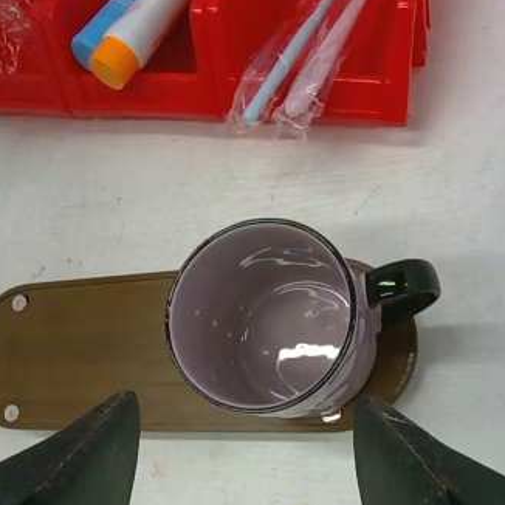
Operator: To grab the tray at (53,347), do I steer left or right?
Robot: left
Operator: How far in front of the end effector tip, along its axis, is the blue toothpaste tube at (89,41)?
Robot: 32.0 cm
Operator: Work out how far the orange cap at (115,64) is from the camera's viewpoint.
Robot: 38.0 cm
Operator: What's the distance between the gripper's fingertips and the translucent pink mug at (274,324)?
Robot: 20.7 cm
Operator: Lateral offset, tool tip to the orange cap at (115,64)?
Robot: 8.5 cm left
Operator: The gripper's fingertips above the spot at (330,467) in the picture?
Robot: yes
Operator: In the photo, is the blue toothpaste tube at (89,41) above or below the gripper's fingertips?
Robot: above
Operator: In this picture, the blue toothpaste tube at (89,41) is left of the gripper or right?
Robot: left
